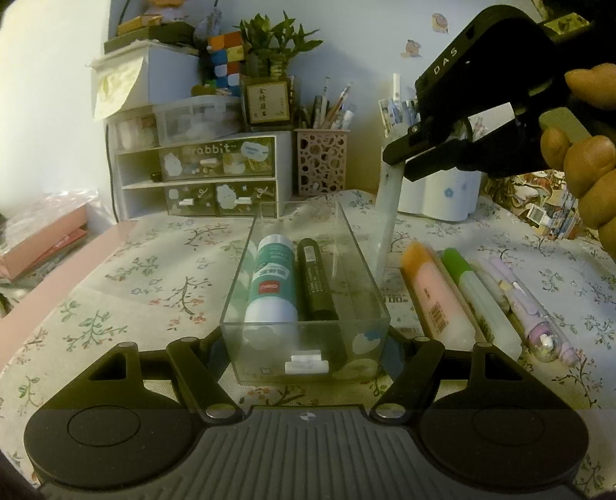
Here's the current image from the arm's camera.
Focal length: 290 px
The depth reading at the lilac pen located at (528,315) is 15 cm.
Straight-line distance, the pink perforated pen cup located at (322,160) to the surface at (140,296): 29 cm.
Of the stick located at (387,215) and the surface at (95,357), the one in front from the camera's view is the surface at (95,357).
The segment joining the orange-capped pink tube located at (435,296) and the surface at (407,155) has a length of 9 cm.
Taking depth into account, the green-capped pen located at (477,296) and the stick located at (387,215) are 8 cm apart.
